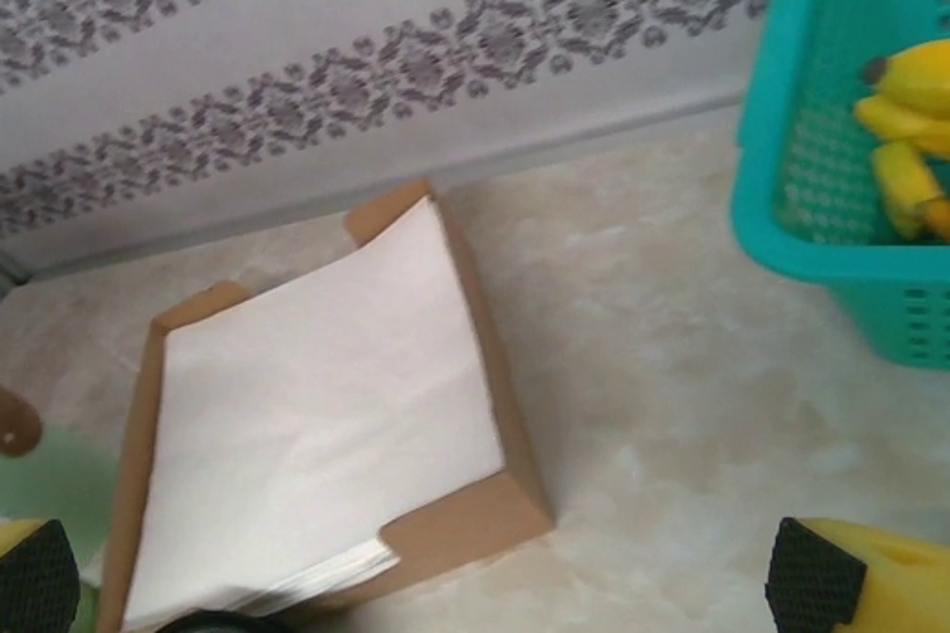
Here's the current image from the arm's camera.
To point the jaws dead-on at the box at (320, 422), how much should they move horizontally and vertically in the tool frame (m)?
0.051 m to the left, then 0.152 m down
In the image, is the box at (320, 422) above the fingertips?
yes
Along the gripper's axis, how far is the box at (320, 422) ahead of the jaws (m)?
0.232 m
